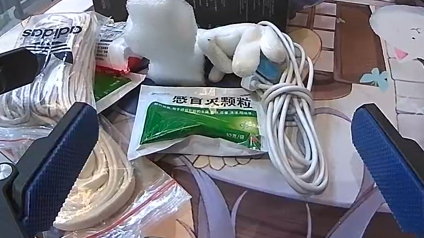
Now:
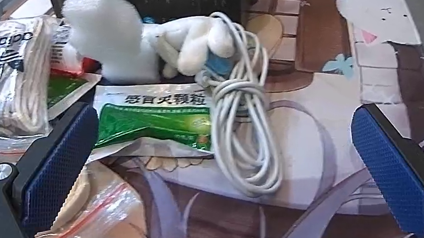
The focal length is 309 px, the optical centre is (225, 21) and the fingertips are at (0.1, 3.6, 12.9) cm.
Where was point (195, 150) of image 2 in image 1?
[246, 148]
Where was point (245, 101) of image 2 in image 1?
[293, 105]
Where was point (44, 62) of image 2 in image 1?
[91, 58]
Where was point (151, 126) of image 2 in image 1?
[202, 124]
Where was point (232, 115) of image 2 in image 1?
[283, 117]
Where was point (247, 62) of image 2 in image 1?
[296, 69]
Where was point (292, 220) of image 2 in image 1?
[337, 218]
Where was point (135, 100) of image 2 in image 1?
[182, 101]
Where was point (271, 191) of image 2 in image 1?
[319, 188]
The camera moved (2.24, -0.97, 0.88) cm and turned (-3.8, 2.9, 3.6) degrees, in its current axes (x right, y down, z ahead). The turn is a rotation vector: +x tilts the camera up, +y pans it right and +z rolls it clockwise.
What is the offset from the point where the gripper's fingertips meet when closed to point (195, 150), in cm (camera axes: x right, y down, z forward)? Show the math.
Match in image 1: (246, 148)
Lens distortion: too large to triangulate
Depth by eye: about 14.8 cm
Right of the camera: about -1.6 cm
Down from the camera: about 6.6 cm
Offset = (right, down, depth) - fingertips = (-1.6, 6.6, 14.8) - (0.1, 3.6, 12.9) = (-1.7, 3.0, 1.9) cm
Would closing now pinch that exact spot? no
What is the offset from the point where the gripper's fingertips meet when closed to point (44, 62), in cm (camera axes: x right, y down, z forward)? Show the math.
Match in image 1: (91, 58)
Lens distortion: too large to triangulate
Depth by eye: about 17.5 cm
Right of the camera: about -11.8 cm
Down from the camera: about 2.7 cm
Offset = (right, down, depth) - fingertips = (-11.8, 2.7, 17.5) - (0.1, 3.6, 12.9) = (-11.9, -0.9, 4.6) cm
Would closing now pinch that exact spot? no
